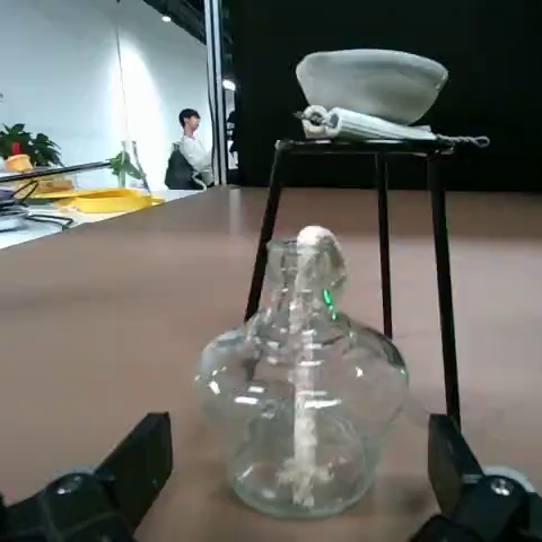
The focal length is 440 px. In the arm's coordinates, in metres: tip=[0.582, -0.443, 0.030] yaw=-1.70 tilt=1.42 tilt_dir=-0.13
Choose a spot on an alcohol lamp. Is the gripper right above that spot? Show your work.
Alcohol lamp: at (303, 424)
Spot straight below the gripper: (302, 419)
Error right in the picture: about 0.002 m
Error up in the picture: about -0.017 m
Picture right, in the arm's axes = (cos(yaw), sin(yaw)) = (cos(-1.70), sin(-1.70)) = (-0.129, -0.992)
Picture up, in the arm's axes = (-sin(yaw), cos(yaw)) = (0.992, -0.129)
Move = error right * picture right + error up * picture up = 0.002 * (-0.129, -0.992) + (-0.017) * (0.992, -0.129) = (-0.017, 0.000) m
Goal = tip + move = (0.582, -0.443) + (-0.017, 0.000) = (0.565, -0.443) m
Length of the move = sqrt((-0.017)^2 + 0.000^2) = 0.017 m
Lined up (within 0.02 m)? 0.017 < 0.02, so yes
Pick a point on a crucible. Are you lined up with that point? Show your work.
Crucible: at (372, 81)
Spot straight below the gripper: (302, 419)
Error right in the picture: about 0.026 m
Error up in the picture: about 0.047 m
Picture right, in the arm's axes = (cos(yaw), sin(yaw)) = (cos(-1.70), sin(-1.70)) = (-0.129, -0.992)
Picture up, in the arm's axes = (-sin(yaw), cos(yaw)) = (0.992, -0.129)
Move = error right * picture right + error up * picture up = 0.026 * (-0.129, -0.992) + 0.047 * (0.992, -0.129) = (0.043, -0.032) m
Goal = tip + move = (0.582, -0.443) + (0.043, -0.032) = (0.625, -0.475) m
Length of the move = sqrt(0.043^2 + (-0.032)^2) = 0.054 m
Lined up (within 0.02 m)? 0.054 >= 0.02, so no
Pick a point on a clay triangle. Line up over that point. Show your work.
Clay triangle: at (352, 122)
Spot straight below the gripper: (302, 419)
Error right in the picture: about 0.019 m
Error up in the picture: about 0.041 m
Picture right, in the arm's axes = (cos(yaw), sin(yaw)) = (cos(-1.70), sin(-1.70)) = (-0.129, -0.992)
Picture up, in the arm's axes = (-sin(yaw), cos(yaw)) = (0.992, -0.129)
Move = error right * picture right + error up * picture up = 0.019 * (-0.129, -0.992) + 0.041 * (0.992, -0.129) = (0.038, -0.024) m
Goal = tip + move = (0.582, -0.443) + (0.038, -0.024) = (0.620, -0.467) m
Length of the move = sqrt(0.038^2 + (-0.024)^2) = 0.045 m
Already lined up (within 0.02 m)? 0.045 >= 0.02, so no
